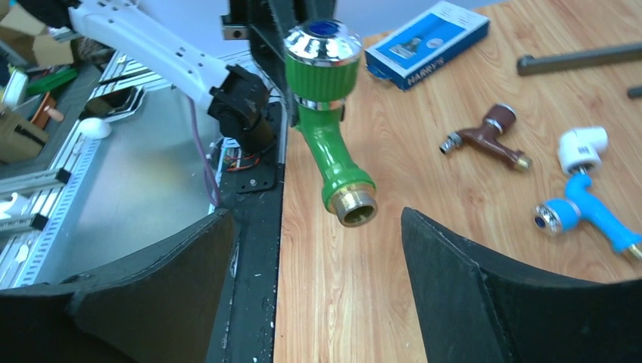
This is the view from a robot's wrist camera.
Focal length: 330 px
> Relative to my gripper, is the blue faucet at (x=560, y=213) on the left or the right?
Right.
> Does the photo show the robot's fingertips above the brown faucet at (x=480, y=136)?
No.
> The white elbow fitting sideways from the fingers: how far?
Right: 12.9 inches.
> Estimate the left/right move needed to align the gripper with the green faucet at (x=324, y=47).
Right: 0.3 inches.
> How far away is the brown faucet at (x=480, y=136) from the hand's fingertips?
15.2 inches.
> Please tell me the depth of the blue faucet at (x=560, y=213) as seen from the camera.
13.8 inches.
